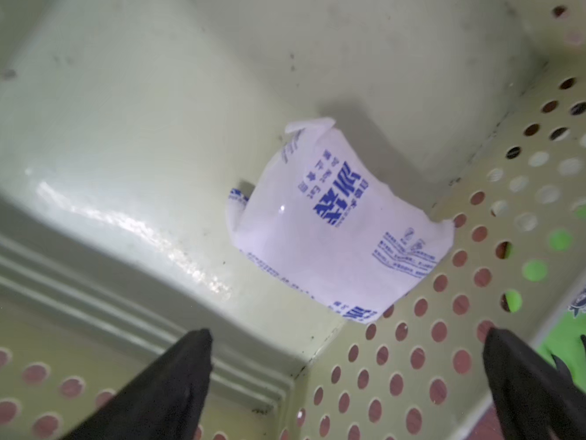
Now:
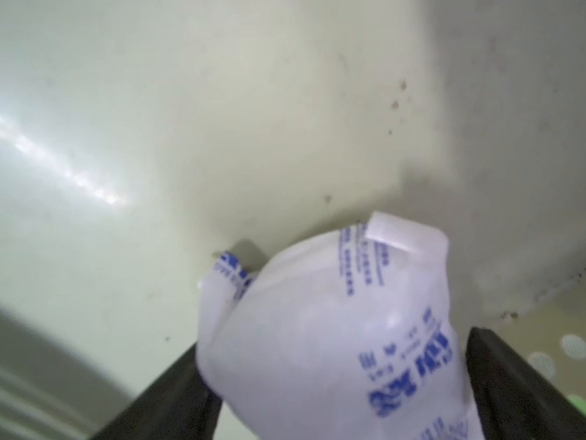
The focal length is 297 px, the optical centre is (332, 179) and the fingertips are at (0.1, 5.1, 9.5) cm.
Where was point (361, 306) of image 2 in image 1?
[292, 164]
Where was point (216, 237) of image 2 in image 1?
[226, 186]
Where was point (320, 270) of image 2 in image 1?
[275, 165]
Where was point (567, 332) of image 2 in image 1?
[490, 169]
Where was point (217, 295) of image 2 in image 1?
[233, 209]
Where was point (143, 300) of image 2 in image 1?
[201, 237]
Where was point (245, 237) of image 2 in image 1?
[240, 178]
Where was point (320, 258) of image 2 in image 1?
[272, 159]
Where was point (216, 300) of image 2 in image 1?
[232, 212]
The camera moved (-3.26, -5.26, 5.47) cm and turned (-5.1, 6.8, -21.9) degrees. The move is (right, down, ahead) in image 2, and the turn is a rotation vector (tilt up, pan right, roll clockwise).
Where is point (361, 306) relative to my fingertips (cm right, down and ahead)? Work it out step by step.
Match in image 1: (292, 164)
Lens distortion: small
With the camera's turn undone = (292, 164) rotated by (5.1, -6.8, 21.9) degrees = (270, 116)
Disparity in y = 116 - 306 = -190 px
Pixels from centre = 116 - 179 = -63 px
Depth = (focal length · move down - pixels from centre · move ahead) / disparity = (297 · (-5.26) - (-63) · 5.47) / (-190) = (-1562.22 - (-344.61)) / (-190) = -1217.61 / (-190) = 6.4 cm
Right of the camera = (x - centre x) · depth / focal length = (361 - 332) · 6.4 / 297 = 0.6 cm
Down from the camera = (y - centre y) · depth / focal length = (306 - 179) · 6.4 / 297 = 2.7 cm
From the fingertips = (right, down, depth) - fingertips = (0.6, 2.7, 6.4) - (0.1, 5.1, 9.5) = (0.5, -2.4, -3.1) cm
If I closed now, would that point be between the fingertips? no
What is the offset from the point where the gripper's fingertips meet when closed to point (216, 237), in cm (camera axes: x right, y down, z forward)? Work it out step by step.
Match in image 1: (226, 186)
Lens distortion: small
With the camera's turn undone = (226, 186) rotated by (5.1, -6.8, 21.9) degrees = (195, 110)
Disparity in y = 110 - 237 = -127 px
Pixels from centre = 110 - 179 = -69 px
Depth = (focal length · move down - pixels from centre · move ahead) / disparity = (297 · (-5.26) - (-69) · 5.47) / (-127) = (-1562.22 - (-377.43)) / (-127) = -1184.79 / (-127) = 9.3 cm
Right of the camera = (x - centre x) · depth / focal length = (216 - 332) · 9.3 / 297 = -3.6 cm
Down from the camera = (y - centre y) · depth / focal length = (237 - 179) · 9.3 / 297 = 1.8 cm
From the fingertips = (right, down, depth) - fingertips = (-3.6, 1.8, 9.3) - (0.1, 5.1, 9.5) = (-3.7, -3.3, -0.2) cm
If I closed now, would that point be between the fingertips? no
